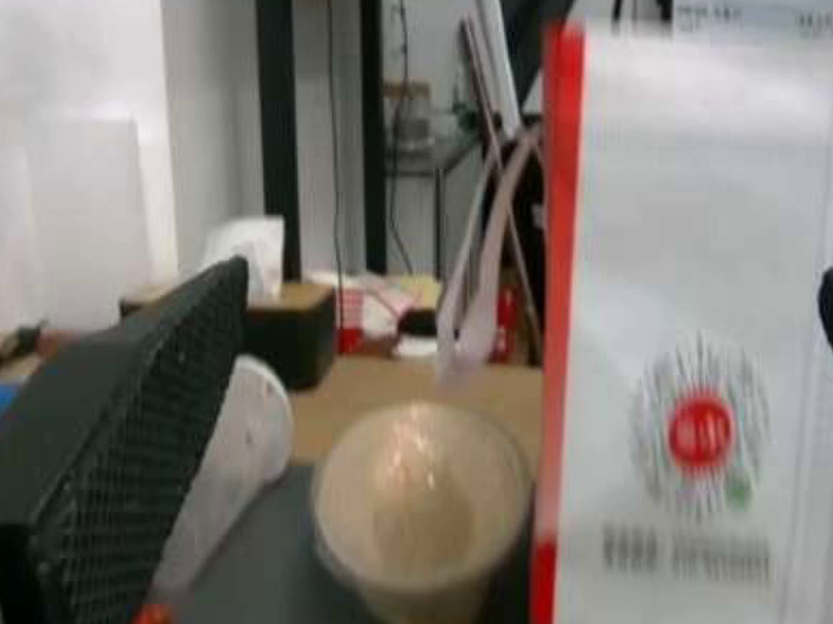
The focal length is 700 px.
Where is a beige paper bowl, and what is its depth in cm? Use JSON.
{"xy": [424, 490], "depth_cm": 55.4}
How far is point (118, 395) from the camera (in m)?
0.084
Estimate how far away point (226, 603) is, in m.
0.484
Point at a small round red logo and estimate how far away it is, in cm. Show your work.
Location: (700, 422)
Endpoints: (669, 431), (732, 431)
Size in pixels = 732 - 669 = 63 px
Actual size ≈ 2.1 cm
Depth = focal length × actual size / size in pixels = 700 × 2.1 / 63 = 23.3 cm
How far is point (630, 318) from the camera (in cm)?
22.6
